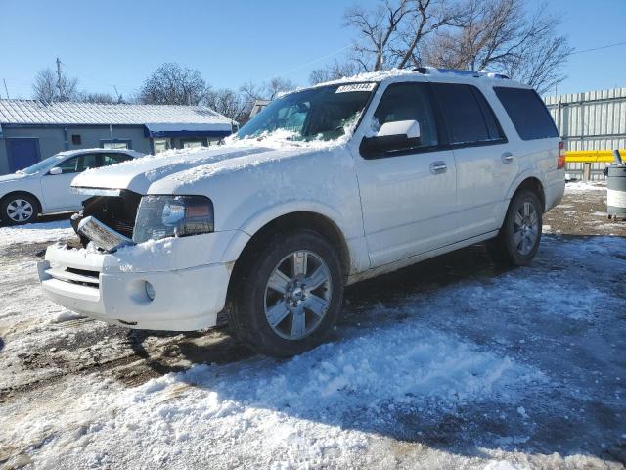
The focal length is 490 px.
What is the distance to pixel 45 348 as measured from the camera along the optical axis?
3627mm

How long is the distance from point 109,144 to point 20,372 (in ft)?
75.9

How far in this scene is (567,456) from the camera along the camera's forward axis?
7.19ft

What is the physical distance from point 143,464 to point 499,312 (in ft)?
9.56

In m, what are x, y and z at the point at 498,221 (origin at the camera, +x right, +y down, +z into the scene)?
(1.86, -0.13, 4.89)

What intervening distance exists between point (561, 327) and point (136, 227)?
3092 millimetres

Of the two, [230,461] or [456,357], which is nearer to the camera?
[230,461]

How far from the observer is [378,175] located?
3.60 m

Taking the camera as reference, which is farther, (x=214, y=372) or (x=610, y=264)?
(x=610, y=264)

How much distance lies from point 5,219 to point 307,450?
1038cm

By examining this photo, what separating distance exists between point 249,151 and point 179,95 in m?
53.3

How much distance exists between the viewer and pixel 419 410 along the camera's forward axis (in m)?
2.58

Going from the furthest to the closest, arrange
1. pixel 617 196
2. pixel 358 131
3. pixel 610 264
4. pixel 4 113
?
pixel 4 113
pixel 617 196
pixel 610 264
pixel 358 131

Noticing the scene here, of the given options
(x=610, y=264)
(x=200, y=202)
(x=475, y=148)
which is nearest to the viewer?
(x=200, y=202)

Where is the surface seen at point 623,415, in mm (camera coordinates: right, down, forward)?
(1585, 921, 2484)

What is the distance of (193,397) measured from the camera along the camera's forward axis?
2773mm

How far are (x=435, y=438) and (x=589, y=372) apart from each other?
4.08 feet

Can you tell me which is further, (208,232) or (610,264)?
(610,264)

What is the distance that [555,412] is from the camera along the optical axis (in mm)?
2529

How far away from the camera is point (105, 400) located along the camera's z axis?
2.77 meters

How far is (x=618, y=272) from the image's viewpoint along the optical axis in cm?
502

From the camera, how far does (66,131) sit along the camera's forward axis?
22.7 meters

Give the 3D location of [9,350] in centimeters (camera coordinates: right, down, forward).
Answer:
(-225, 85, 361)
